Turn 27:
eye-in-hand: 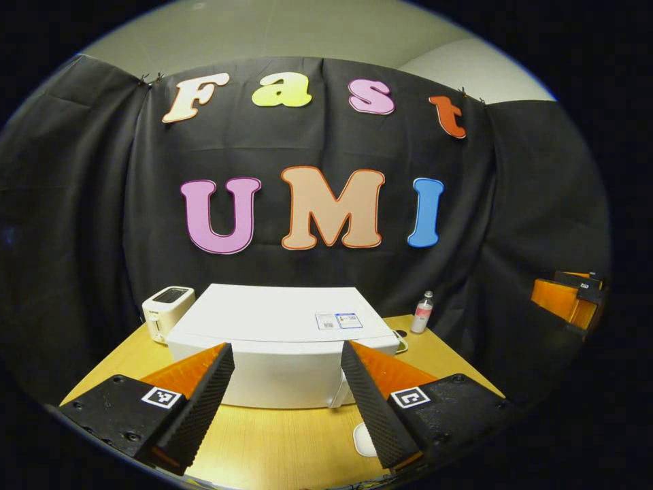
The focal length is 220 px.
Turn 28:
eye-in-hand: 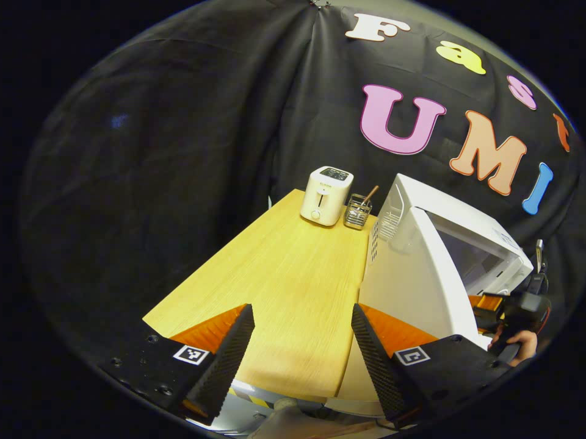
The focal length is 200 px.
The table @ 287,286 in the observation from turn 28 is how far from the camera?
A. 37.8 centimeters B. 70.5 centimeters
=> A
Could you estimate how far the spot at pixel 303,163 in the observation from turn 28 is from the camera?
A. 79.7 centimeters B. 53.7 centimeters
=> A
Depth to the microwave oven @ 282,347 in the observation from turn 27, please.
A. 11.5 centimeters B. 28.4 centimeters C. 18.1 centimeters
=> B
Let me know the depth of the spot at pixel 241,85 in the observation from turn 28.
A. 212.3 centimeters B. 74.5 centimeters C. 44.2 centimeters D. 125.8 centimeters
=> C
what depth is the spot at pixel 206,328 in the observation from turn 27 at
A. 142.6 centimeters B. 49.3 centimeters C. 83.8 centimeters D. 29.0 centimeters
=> D
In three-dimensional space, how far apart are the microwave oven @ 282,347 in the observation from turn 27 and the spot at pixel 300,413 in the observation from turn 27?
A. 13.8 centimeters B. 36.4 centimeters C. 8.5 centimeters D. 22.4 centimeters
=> D
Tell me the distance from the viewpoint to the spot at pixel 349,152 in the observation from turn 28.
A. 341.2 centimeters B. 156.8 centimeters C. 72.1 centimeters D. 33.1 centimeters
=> C
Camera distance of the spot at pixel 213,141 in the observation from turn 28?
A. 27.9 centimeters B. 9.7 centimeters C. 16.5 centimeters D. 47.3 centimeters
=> D
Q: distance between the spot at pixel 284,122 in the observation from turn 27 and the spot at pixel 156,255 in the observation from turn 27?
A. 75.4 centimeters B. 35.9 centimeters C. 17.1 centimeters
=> A
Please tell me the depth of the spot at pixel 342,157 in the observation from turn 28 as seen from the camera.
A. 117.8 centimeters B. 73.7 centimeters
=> B
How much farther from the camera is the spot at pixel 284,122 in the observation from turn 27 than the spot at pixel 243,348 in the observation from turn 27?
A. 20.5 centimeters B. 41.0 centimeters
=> B
